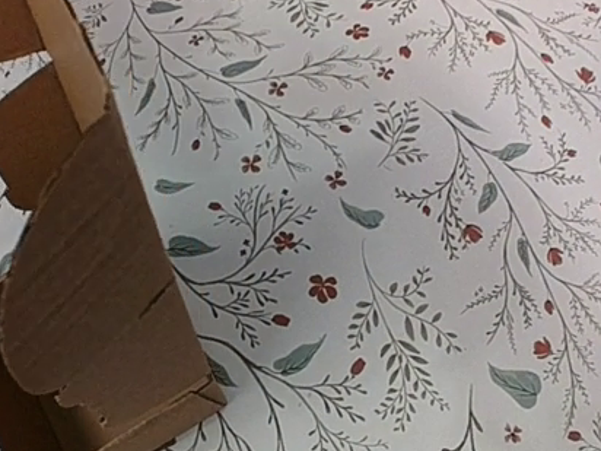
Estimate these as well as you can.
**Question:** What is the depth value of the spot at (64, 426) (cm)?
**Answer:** Around 25.0 centimeters.

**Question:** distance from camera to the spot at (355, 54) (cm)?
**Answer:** Roughly 34.3 centimeters.

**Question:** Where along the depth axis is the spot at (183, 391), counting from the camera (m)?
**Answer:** Close to 0.202 meters.

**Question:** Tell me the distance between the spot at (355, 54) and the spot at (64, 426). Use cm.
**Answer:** It comes to 31.1 centimeters.

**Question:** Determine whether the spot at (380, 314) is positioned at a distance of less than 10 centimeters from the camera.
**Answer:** Nope

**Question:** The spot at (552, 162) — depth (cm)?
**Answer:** It's 29.5 centimeters away.

